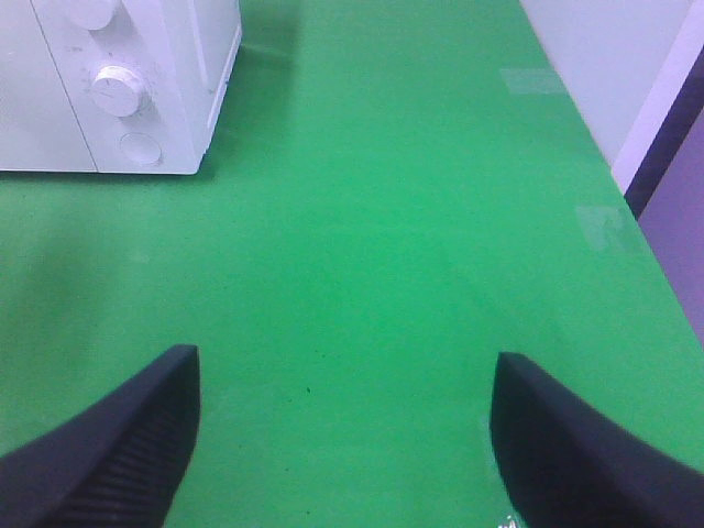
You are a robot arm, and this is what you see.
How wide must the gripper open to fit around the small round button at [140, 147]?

Probably around 3.4 centimeters.

